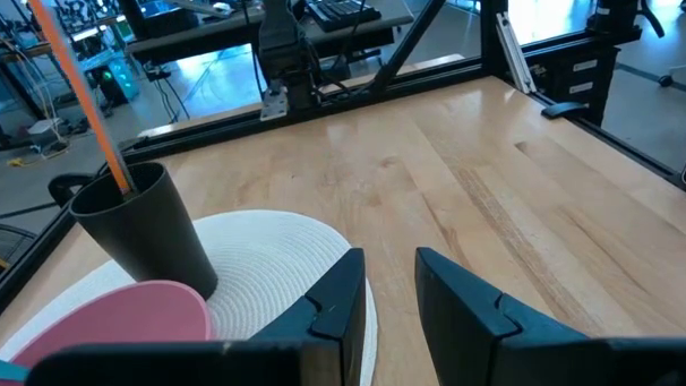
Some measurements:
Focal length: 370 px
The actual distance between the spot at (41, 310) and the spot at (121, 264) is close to 0.179 m.
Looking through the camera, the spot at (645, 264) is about 0.303 m away.
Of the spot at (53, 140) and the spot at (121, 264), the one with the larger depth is the spot at (53, 140).
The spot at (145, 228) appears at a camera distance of 0.299 m.
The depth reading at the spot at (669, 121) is 1.894 m.
